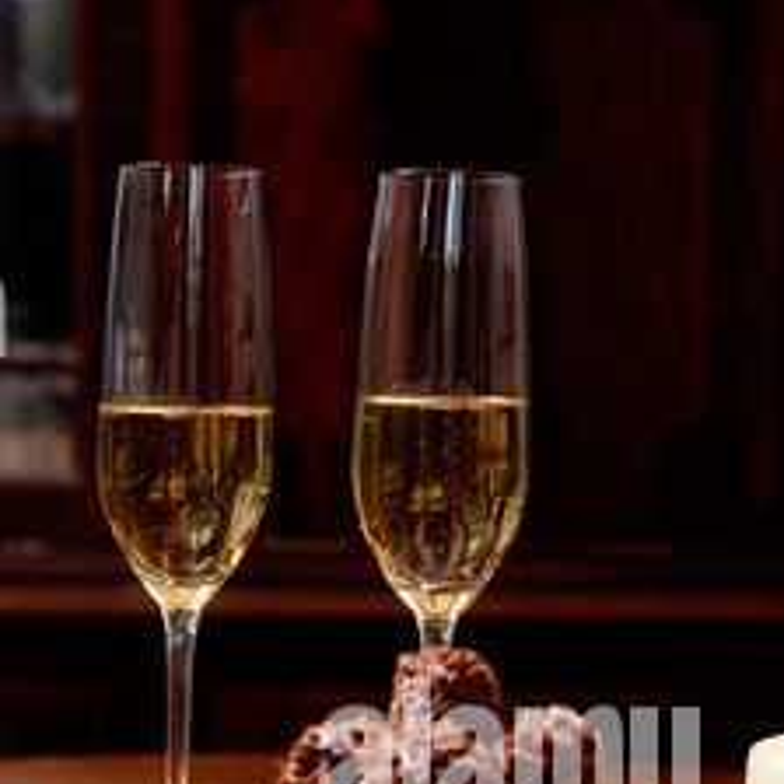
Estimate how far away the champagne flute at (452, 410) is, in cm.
107.5
